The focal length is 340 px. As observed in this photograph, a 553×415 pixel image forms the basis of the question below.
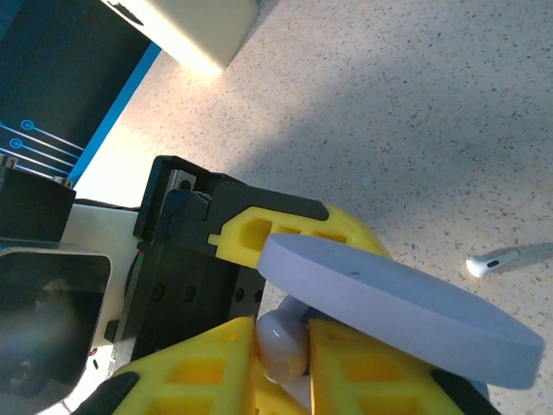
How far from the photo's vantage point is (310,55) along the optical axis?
38.9 cm

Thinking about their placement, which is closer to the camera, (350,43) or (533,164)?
(533,164)

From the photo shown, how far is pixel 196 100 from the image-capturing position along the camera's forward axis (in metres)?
0.479

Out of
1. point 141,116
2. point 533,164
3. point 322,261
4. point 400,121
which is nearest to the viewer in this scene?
point 322,261

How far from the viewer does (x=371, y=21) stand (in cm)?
35.8

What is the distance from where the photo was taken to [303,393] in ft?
0.312

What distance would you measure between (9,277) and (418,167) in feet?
0.931

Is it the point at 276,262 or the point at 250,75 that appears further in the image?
the point at 250,75

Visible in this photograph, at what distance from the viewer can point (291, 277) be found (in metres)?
0.066

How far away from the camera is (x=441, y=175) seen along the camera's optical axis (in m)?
0.275

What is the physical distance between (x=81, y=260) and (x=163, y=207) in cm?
3.9

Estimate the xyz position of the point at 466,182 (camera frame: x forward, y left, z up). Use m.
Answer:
(0.264, -0.148, 0.022)

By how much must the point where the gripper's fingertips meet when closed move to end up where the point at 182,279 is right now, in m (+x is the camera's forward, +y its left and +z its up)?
(0.035, 0.037, 0.009)

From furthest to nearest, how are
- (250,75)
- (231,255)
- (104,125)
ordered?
(104,125) > (250,75) > (231,255)

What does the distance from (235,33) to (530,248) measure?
41.0cm

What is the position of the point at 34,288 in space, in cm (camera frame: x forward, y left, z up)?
(7.5, 5.5, -1.7)

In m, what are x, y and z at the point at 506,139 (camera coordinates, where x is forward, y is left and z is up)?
(0.257, -0.176, 0.055)

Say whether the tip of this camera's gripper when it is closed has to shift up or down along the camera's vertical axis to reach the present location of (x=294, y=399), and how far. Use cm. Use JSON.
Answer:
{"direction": "down", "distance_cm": 2.1}

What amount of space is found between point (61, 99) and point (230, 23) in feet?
1.131

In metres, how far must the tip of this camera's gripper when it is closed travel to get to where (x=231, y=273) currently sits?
0.063

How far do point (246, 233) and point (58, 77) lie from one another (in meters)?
0.615

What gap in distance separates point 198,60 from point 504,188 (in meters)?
0.389

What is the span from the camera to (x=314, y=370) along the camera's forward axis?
0.259 feet

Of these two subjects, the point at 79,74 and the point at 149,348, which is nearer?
the point at 149,348

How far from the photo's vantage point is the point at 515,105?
26.1cm

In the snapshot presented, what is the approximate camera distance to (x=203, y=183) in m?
0.141

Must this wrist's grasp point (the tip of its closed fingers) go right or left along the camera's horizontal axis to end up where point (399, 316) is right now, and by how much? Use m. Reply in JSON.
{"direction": "right", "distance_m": 0.018}
